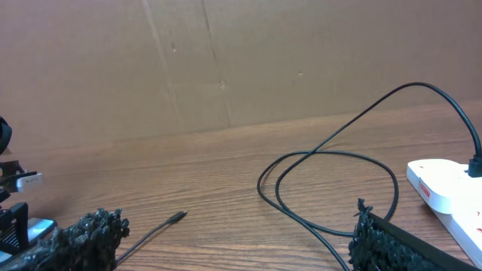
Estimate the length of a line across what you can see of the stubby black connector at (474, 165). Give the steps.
Actual size: about 2.4 cm
Opposite edges: (474, 156), (474, 177)
Size in pixels = 177 - 156 = 21 px
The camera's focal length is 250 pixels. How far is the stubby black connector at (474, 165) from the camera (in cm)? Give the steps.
Depth = focal length * actual size / size in pixels = 250 * 2.4 / 21 = 28.6 cm
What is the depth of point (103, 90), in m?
0.685
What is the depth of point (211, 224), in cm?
35.4
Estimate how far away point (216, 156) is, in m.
0.536
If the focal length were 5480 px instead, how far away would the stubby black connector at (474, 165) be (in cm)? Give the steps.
Depth = focal length * actual size / size in pixels = 5480 * 2.4 / 21 = 626.3 cm
